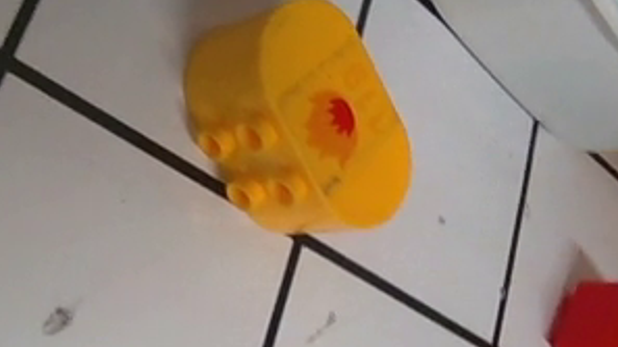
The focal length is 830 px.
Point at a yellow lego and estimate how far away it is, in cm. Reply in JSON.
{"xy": [294, 113], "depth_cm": 19.9}
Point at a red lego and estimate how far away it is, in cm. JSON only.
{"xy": [608, 339], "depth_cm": 29.2}
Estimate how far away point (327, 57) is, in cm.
20.8
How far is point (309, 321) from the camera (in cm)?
23.7
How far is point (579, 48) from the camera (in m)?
0.258
